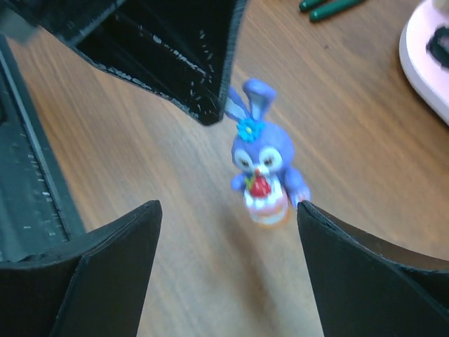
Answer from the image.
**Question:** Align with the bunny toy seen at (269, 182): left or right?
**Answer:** Right

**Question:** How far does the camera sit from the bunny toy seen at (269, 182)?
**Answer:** 6.2 inches

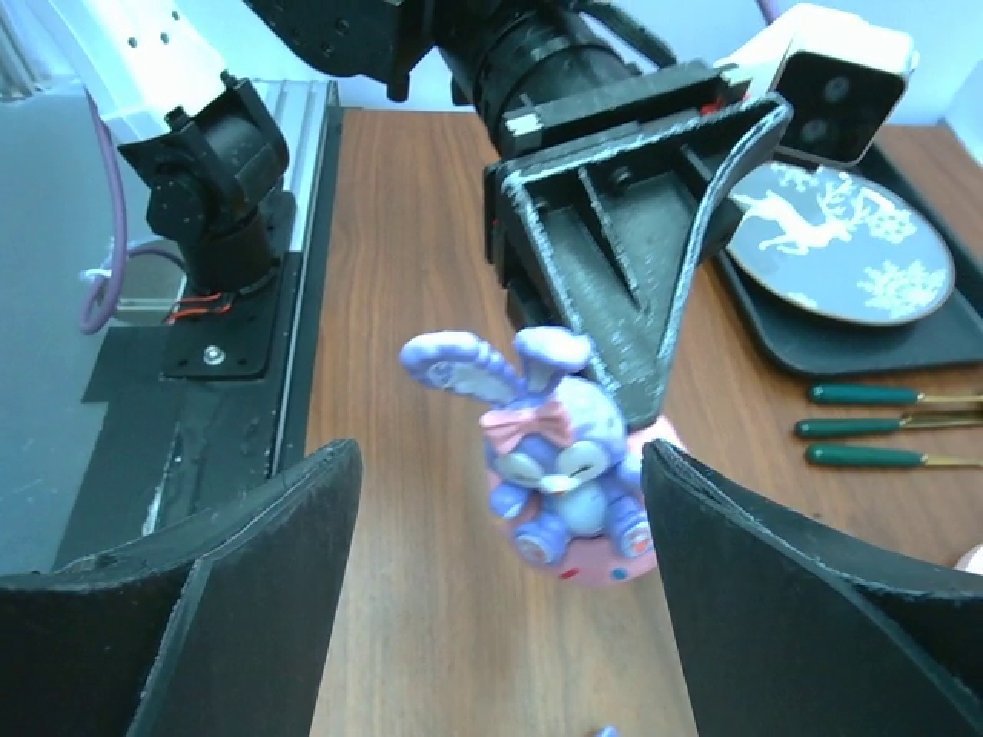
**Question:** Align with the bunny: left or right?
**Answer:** Right

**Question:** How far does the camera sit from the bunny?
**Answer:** 5.6 inches

